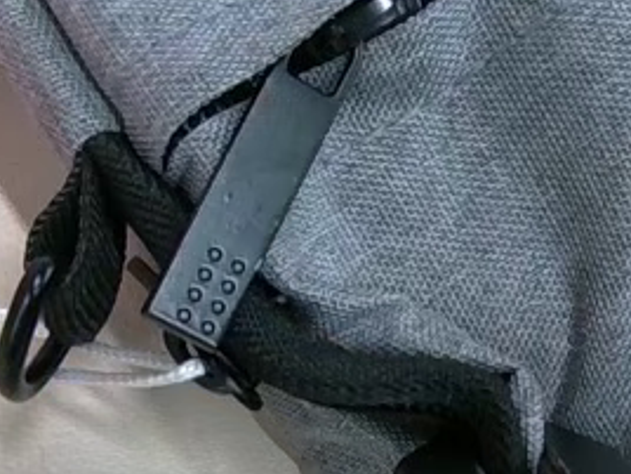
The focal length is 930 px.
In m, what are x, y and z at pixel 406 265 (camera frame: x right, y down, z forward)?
(0.010, 0.003, 0.098)

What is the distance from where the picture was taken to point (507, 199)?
100 millimetres

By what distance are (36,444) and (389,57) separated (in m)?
0.065

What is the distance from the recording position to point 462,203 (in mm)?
100

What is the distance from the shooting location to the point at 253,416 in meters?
0.124

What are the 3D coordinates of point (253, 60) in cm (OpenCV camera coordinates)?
(-0.6, -1.8, 10.0)

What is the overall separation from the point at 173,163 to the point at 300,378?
2.6 centimetres

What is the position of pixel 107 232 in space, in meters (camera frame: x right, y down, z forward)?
(-0.021, 0.000, 0.099)

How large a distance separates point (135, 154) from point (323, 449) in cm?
3.6

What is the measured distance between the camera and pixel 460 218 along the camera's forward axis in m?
0.100

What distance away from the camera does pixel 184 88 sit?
9.8 cm

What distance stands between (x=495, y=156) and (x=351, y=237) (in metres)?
0.018

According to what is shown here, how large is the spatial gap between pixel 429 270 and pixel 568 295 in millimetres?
15

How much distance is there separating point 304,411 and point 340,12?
42mm

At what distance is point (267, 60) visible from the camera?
0.100 meters

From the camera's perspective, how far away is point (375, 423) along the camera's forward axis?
90 millimetres

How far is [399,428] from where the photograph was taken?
0.089 metres

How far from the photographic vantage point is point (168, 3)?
3.95 inches
